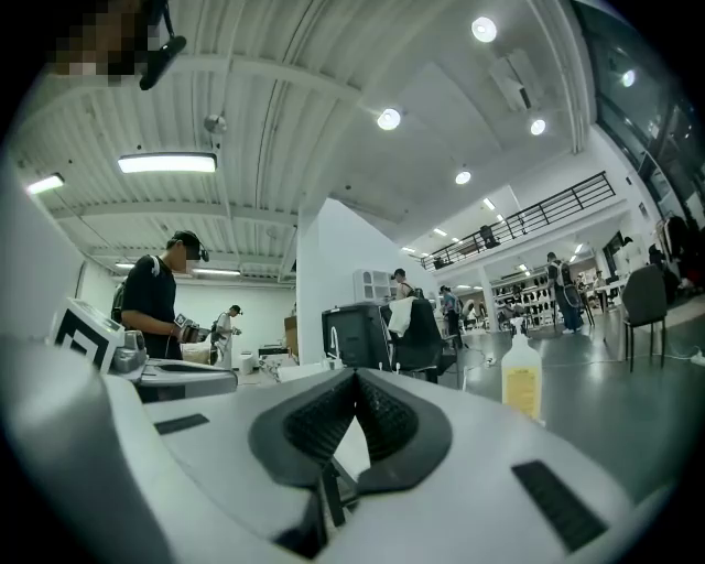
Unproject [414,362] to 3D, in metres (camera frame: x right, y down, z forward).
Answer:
(0.478, 0.626, 1.245)

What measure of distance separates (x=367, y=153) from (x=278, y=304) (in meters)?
4.956

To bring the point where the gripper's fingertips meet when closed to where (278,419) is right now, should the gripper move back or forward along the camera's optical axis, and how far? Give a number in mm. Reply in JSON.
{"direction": "back", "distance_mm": 56}

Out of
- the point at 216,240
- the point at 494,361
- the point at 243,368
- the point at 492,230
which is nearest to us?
the point at 494,361

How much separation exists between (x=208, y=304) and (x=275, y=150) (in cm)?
398.8

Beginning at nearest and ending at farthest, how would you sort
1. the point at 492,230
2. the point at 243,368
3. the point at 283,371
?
the point at 283,371 → the point at 243,368 → the point at 492,230

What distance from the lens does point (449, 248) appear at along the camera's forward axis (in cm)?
609.8

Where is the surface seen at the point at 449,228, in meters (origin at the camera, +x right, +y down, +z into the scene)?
(3.836, -2.365, 6.060)

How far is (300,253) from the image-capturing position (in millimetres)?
1942

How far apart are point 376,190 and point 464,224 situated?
3.631 metres

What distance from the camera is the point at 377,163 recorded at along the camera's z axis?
14.407ft

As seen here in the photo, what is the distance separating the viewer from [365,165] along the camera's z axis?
14.556ft

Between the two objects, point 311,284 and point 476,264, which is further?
point 476,264

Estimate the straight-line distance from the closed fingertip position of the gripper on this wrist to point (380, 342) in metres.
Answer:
1.622

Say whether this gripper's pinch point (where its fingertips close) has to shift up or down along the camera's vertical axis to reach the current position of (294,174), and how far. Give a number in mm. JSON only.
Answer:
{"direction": "up", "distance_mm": 1405}

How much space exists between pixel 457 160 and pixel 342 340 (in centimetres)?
614.1

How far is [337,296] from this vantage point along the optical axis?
286.2 cm

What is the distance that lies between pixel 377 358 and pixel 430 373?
43.83 inches

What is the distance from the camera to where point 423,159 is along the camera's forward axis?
4.181m

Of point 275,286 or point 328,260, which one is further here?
point 275,286

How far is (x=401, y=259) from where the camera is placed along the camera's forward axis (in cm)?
415.0

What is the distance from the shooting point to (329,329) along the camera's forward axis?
174.4 centimetres

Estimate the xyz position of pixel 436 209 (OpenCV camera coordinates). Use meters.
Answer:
(3.119, -2.963, 5.722)

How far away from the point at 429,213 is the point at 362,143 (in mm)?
3675

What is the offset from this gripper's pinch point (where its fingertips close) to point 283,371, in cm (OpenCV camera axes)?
(-58.6, 64.7, 110.1)

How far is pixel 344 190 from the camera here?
5285 mm

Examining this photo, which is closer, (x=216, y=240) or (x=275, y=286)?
(x=216, y=240)
